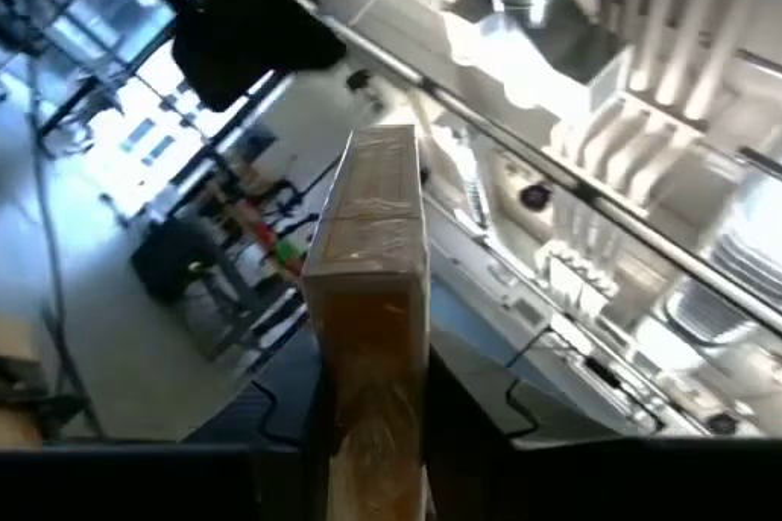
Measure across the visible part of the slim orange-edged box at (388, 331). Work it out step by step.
True size ~ 1.8 cm
Endpoints: (316, 331), (427, 331)
Apparent size = 427 - 316 = 111 px
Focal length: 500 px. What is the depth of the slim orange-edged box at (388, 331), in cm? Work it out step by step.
Distance = focal length * true size / apparent size = 500 * 1.8 / 111 = 8.1 cm
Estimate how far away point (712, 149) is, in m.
2.794
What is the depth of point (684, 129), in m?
2.862
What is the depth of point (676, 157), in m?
3.023
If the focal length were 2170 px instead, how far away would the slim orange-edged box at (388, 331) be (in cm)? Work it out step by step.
Distance = focal length * true size / apparent size = 2170 * 1.8 / 111 = 35.2 cm
